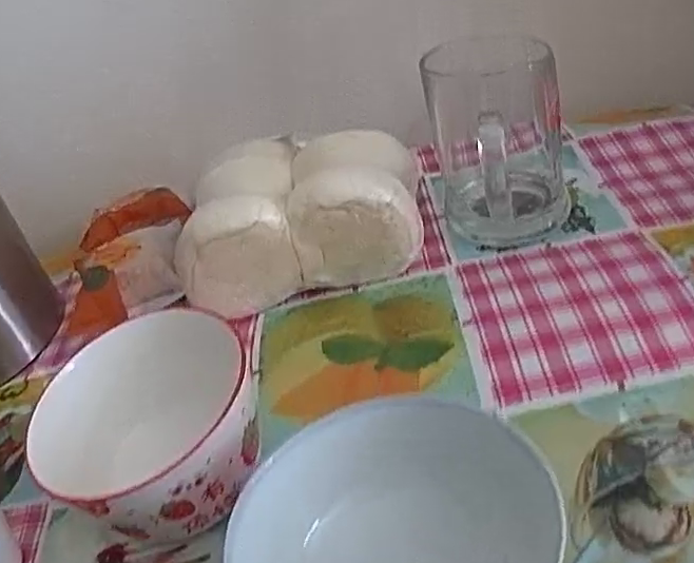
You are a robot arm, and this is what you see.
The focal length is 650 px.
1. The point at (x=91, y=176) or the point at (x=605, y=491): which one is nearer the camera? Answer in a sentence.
The point at (x=605, y=491) is closest.
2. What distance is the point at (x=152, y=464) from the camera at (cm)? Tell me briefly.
About 31.1cm from the camera.
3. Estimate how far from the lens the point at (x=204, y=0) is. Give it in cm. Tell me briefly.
Roughly 49.8cm.
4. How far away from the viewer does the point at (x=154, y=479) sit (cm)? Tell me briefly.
23.3cm, roughly.
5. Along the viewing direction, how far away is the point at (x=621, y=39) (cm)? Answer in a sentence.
That's 52.7cm.
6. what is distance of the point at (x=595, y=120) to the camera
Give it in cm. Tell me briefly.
50.4cm or so.
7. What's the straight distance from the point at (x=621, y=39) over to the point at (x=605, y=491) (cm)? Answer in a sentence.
My estimate is 44.3cm.
